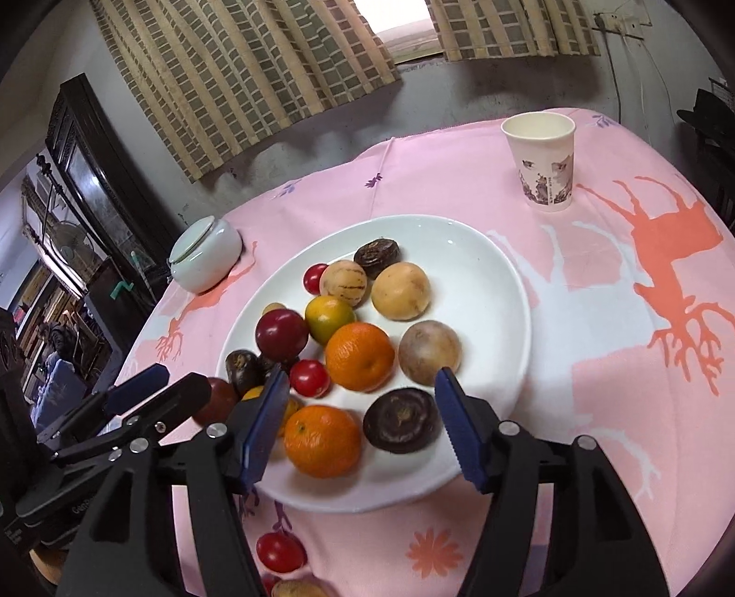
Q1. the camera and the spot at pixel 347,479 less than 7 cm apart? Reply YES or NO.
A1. NO.

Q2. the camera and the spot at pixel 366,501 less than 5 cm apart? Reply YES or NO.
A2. NO.

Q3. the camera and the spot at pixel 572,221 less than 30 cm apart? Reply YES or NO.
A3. YES.

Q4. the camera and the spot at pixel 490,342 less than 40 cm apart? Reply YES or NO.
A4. YES.

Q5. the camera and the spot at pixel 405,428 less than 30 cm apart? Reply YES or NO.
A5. YES.

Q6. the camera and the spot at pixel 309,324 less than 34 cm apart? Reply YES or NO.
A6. YES.

